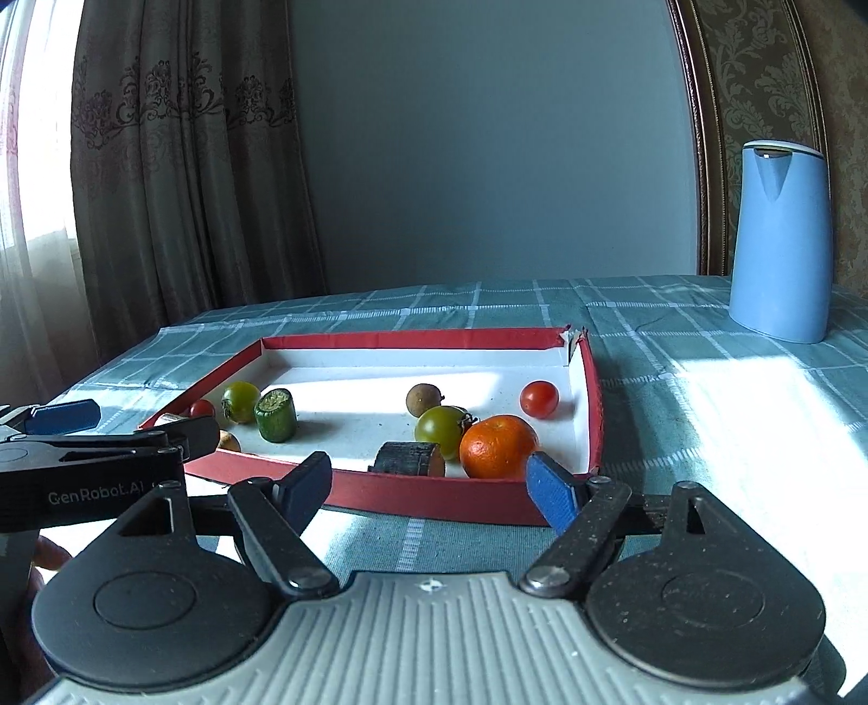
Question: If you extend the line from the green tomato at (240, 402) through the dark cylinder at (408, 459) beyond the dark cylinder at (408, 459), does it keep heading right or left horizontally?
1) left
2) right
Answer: 2

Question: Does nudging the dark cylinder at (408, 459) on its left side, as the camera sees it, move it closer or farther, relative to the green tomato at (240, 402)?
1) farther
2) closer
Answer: 1

